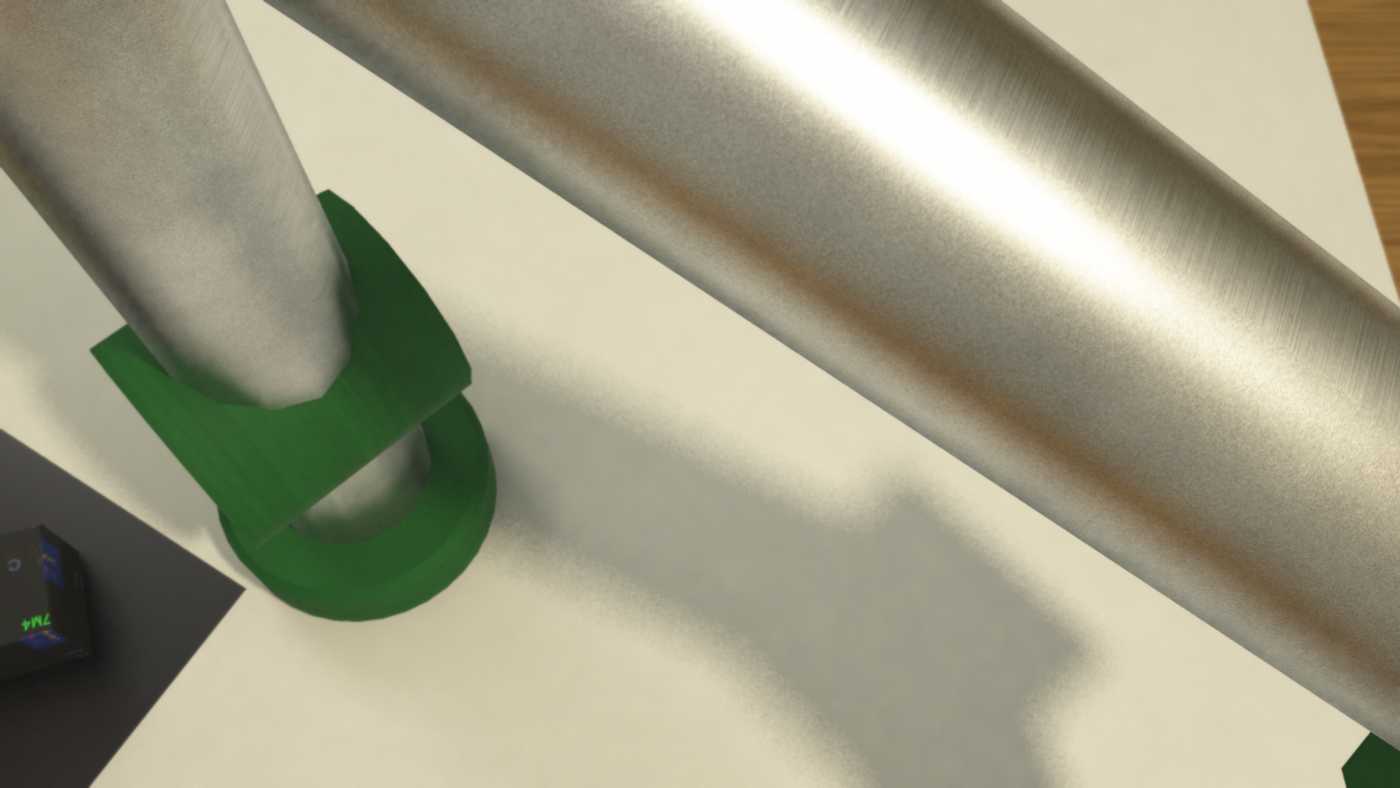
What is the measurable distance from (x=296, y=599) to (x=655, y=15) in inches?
15.44

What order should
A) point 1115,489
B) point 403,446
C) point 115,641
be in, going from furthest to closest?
point 115,641, point 403,446, point 1115,489

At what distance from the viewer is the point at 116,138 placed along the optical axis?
0.923 ft

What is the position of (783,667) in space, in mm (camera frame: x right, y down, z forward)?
(35, 113, 526)

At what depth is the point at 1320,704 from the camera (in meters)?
0.524

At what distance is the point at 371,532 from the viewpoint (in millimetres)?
505

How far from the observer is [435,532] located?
0.512 meters

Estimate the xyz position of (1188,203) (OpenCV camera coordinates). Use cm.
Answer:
(7.5, -2.9, 19.4)

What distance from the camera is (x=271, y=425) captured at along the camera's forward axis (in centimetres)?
39.8

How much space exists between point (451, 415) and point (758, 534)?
0.141 meters

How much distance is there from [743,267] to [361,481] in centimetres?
30.5

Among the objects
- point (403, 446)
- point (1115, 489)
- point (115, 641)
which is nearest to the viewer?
point (1115, 489)

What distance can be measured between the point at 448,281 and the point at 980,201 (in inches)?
17.68

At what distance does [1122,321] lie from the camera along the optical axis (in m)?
0.189

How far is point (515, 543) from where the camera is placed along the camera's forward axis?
547mm

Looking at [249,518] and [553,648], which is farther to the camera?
[553,648]

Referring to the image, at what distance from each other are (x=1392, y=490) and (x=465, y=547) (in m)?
0.384

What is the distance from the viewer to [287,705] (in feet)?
1.692

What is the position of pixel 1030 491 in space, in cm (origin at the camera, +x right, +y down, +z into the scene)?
(5.6, 1.7, 21.7)

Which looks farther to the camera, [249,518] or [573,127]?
[249,518]

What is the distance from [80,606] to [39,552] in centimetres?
3.4

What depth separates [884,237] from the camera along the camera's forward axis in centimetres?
18.4
